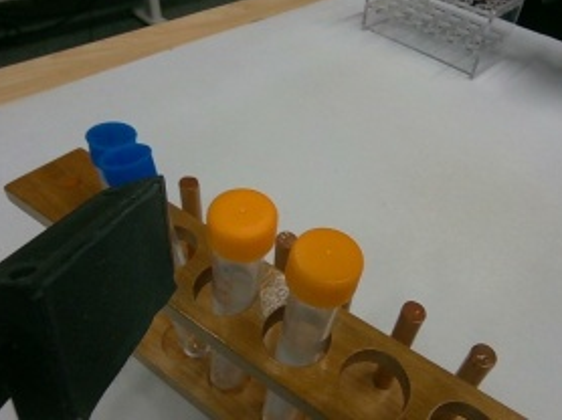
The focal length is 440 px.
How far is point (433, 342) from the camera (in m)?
0.243
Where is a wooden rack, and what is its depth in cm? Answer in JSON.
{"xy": [385, 380], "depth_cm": 15.2}
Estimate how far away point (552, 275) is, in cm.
28.6
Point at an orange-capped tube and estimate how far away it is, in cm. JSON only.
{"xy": [326, 255], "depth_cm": 12.2}
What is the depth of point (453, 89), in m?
0.453
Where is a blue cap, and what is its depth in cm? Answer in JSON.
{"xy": [126, 164], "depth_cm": 14.9}
